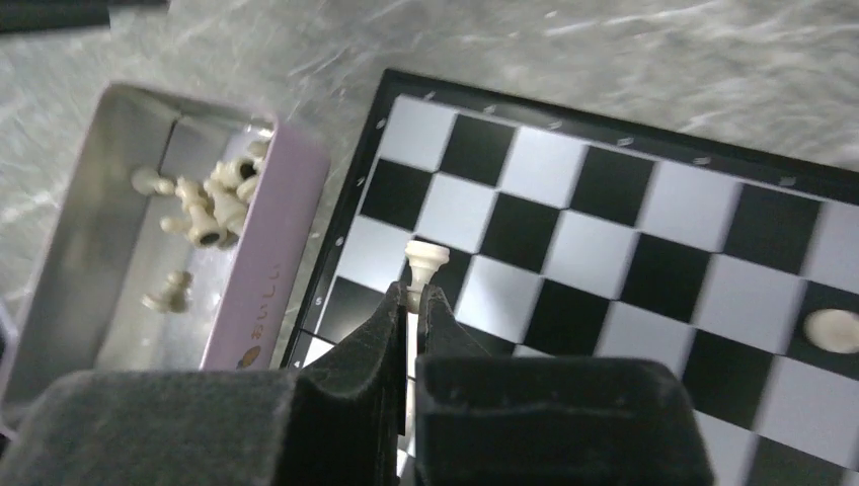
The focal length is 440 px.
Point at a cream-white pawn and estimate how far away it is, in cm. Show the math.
Position in the image: (207, 233)
Edges: (177, 184), (213, 244)
Apparent size = √((213 - 177)² + (244 - 184)²) = 70 px
True size ≈ 4.2 cm
Distance from the camera = focal length · true size / apparent size = 440 · 4.2 / 70 = 26.4 cm
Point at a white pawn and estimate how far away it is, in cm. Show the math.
Position in the image: (150, 184)
Edges: (131, 180), (171, 180)
Apparent size = 171 - 131 = 40 px
True size ≈ 2.4 cm
Distance from the camera = focal length · true size / apparent size = 440 · 2.4 / 40 = 26.4 cm
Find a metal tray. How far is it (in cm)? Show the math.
Position in the image: (90, 328)
Edges: (47, 245), (281, 317)
Apparent size = √((281 - 47)² + (317 - 245)²) = 245 px
True size ≈ 12.9 cm
Distance from the camera = focal length · true size / apparent size = 440 · 12.9 / 245 = 23.2 cm
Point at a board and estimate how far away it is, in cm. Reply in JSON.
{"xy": [651, 243], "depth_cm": 18.5}
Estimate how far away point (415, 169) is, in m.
0.216
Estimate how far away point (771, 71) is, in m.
0.197
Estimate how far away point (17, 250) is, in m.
0.300
